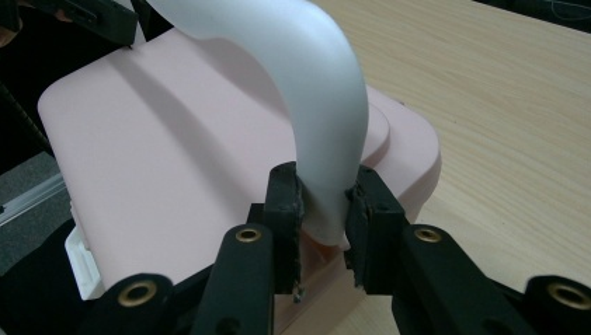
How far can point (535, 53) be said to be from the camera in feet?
1.238

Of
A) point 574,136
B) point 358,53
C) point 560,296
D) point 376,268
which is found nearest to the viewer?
point 560,296

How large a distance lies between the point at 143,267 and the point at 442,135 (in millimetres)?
309

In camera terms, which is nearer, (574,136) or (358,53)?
(574,136)

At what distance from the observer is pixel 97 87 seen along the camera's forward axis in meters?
0.196

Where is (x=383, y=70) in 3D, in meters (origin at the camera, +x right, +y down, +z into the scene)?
(0.115, -0.125, 0.394)

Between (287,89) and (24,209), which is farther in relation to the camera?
(24,209)

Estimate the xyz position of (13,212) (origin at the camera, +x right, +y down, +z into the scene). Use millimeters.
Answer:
(-1055, 168, 1130)

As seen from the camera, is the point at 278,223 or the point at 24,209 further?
the point at 24,209

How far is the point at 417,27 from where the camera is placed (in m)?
0.443

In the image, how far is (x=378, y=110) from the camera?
0.547 ft

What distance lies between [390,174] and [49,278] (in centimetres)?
41.0

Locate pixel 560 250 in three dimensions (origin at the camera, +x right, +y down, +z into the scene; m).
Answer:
(0.208, 0.065, 0.238)

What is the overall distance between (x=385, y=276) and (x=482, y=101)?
33.9 centimetres

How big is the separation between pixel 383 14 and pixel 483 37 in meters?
0.147

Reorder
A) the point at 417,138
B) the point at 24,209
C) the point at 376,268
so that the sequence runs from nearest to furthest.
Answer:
the point at 376,268 < the point at 417,138 < the point at 24,209

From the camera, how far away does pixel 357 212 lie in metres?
0.084

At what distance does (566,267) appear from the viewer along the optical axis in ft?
0.759

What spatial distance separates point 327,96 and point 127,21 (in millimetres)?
175

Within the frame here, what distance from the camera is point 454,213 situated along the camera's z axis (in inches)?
10.54

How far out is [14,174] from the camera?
1.258 meters

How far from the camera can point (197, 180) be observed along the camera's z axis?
0.134 meters

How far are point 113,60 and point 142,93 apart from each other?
1.89 inches
